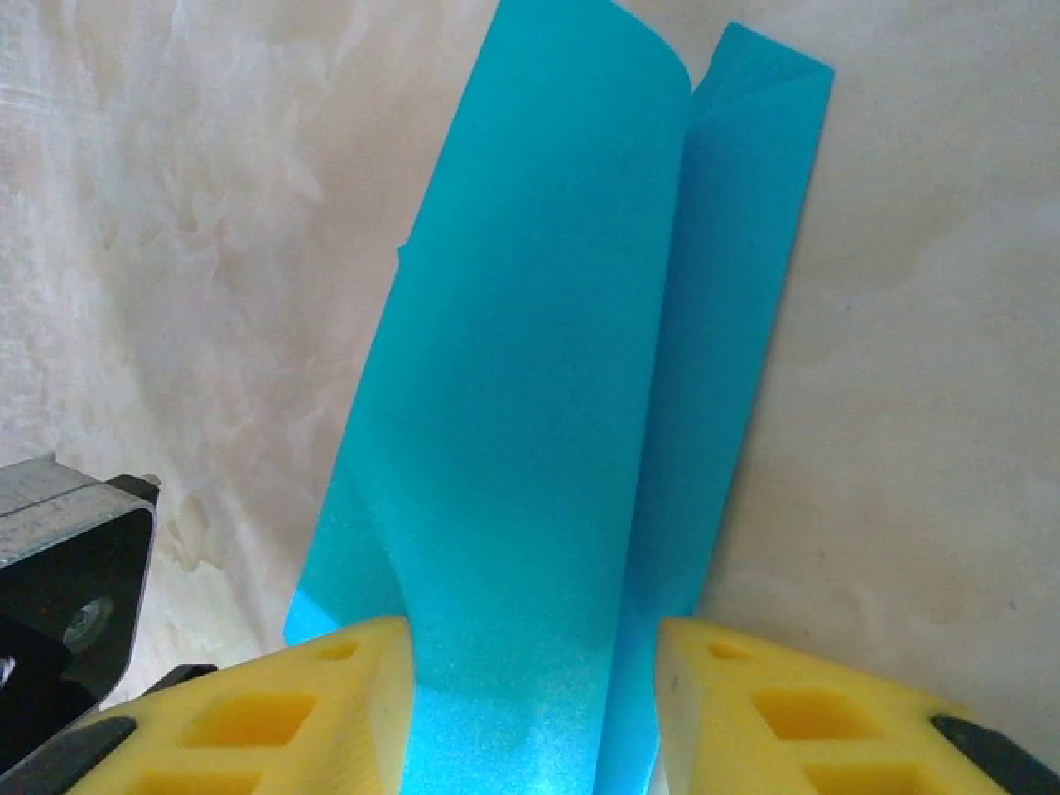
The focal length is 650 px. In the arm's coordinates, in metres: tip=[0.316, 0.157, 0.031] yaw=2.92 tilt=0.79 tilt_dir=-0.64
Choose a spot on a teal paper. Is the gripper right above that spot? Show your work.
Teal paper: at (476, 517)
Where the gripper would land: (541, 646)
Gap right in the picture ~ -0.009 m
Gap up in the picture ~ 0.018 m
Picture right, in the arm's axes = (cos(yaw), sin(yaw)) = (cos(2.92), sin(2.92)) = (-0.976, 0.220)
Picture up, in the arm's axes = (-sin(yaw), cos(yaw)) = (-0.220, -0.976)
Move = gap right * picture right + gap up * picture up = -0.009 * (-0.976, 0.220) + 0.018 * (-0.220, -0.976) = (0.005, -0.020) m
Goal = tip + move = (0.316, 0.157) + (0.005, -0.020) = (0.321, 0.137) m
Distance to move = sqrt(0.005**2 + (-0.020)**2) = 0.021 m
Lined up (within 0.02 m)? 0.021 >= 0.02, so no
